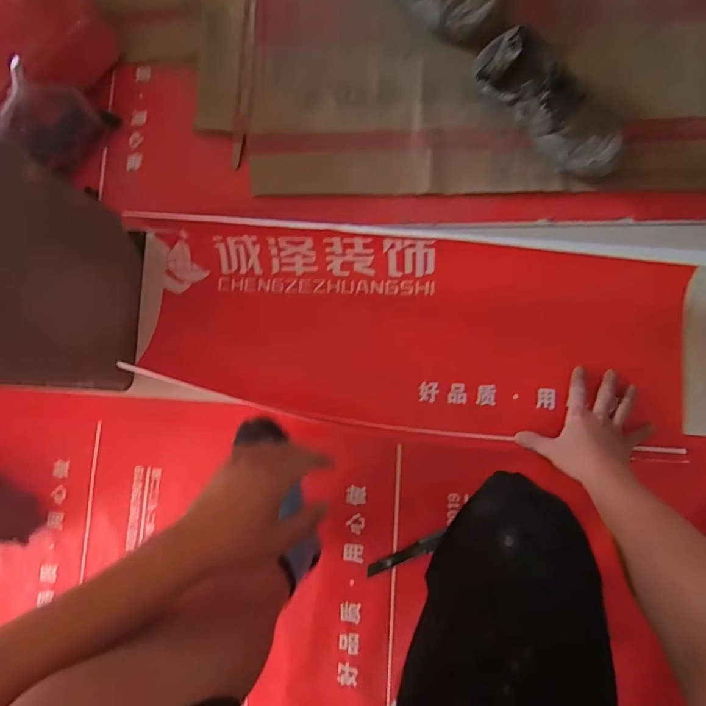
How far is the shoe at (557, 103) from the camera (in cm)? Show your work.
Edge pixels: (491, 40), (613, 170)
Real size parallel to the image plane ~ 25.2 cm
Size in the image = sqrt((613 - 491)**2 + (170 - 40)**2) = 178 px
Focal length ~ 450 px
Depth = focal length * real size / size in the image = 450 * 25.2 / 178 = 63.7 cm
